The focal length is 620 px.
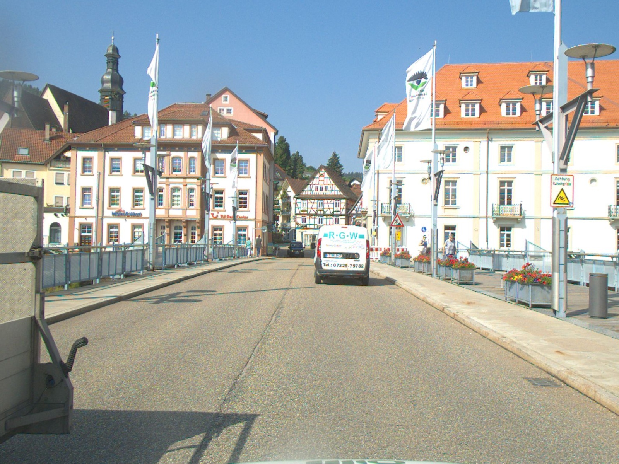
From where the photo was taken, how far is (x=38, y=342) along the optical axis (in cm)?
378

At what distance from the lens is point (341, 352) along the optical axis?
795 cm

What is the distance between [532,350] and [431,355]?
4.17 ft

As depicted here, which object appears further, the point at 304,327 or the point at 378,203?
the point at 378,203

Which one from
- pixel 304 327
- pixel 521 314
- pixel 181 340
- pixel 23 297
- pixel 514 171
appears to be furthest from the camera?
pixel 514 171

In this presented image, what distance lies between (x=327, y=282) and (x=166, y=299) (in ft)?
24.2

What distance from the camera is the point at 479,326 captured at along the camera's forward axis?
1038 cm

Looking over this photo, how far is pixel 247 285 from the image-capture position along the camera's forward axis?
1766 centimetres

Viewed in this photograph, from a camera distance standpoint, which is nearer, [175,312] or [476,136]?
[175,312]

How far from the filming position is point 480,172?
168 ft

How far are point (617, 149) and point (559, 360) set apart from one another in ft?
158

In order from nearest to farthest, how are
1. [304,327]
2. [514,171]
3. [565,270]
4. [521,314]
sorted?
1. [304,327]
2. [521,314]
3. [565,270]
4. [514,171]

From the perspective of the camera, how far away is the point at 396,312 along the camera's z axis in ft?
40.2

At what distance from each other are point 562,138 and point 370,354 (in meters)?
47.4

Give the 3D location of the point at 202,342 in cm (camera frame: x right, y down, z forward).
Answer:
(-142, 140, 834)

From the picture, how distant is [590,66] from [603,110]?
45.8m

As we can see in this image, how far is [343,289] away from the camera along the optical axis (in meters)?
17.4

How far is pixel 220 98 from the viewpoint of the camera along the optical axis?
236 ft

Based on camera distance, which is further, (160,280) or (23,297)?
(160,280)

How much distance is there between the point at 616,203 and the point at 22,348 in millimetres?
57870

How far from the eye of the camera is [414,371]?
686 cm

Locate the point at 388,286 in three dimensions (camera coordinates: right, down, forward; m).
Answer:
(2.40, 1.58, 18.90)

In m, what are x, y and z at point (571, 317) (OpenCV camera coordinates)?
(4.69, 1.46, 11.10)
